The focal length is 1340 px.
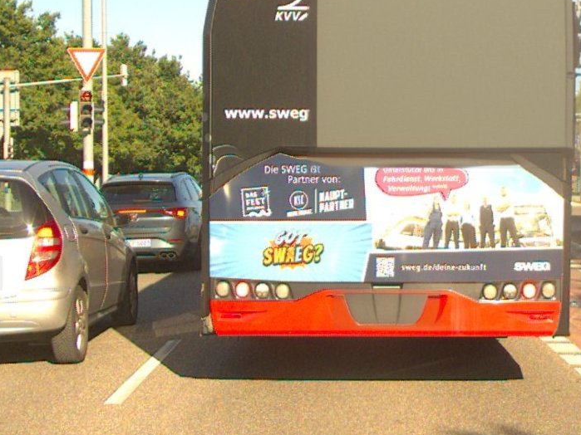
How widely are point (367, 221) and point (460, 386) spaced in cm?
139

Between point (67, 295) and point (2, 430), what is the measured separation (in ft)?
7.85

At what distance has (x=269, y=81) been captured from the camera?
29.8 ft

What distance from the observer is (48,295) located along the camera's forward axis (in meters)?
10.4

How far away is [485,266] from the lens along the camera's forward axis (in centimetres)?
902

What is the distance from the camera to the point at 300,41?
29.7ft

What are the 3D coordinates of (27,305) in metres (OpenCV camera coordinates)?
(-2.00, 0.63, 10.45)

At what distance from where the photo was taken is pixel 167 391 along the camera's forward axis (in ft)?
30.6

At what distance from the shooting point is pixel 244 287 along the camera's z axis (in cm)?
915

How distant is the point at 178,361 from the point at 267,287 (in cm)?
187

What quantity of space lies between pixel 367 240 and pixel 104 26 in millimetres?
24970

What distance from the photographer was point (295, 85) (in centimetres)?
903

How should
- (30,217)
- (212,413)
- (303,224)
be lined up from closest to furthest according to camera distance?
(212,413)
(303,224)
(30,217)

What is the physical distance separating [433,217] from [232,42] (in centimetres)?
176

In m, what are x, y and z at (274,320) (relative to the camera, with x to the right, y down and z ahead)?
(-0.10, 0.67, 9.12)

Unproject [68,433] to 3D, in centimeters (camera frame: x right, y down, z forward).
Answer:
(-129, 120, 798)

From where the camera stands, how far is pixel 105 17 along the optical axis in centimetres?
3304

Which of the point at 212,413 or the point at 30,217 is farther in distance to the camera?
the point at 30,217

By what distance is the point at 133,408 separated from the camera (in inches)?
345

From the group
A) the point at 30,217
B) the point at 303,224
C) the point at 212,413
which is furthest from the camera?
the point at 30,217

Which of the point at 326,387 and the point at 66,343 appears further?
the point at 66,343

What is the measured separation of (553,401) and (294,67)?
107 inches

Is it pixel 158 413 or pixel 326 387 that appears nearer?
pixel 158 413
